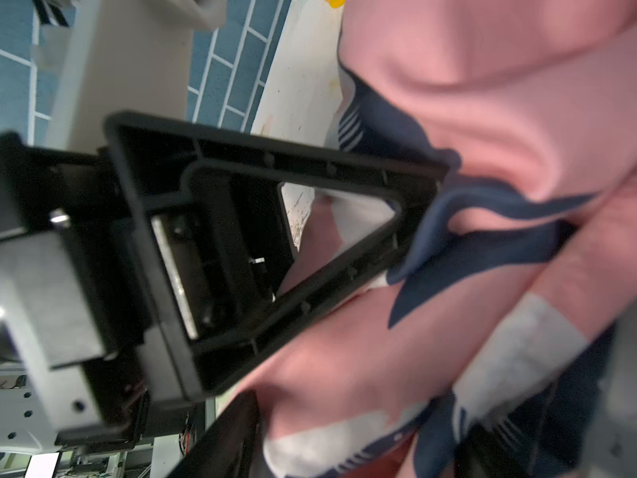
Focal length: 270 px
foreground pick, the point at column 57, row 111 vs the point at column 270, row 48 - the point at column 57, row 111
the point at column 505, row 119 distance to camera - 54 mm
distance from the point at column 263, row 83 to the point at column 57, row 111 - 484 mm
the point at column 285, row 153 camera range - 73 mm
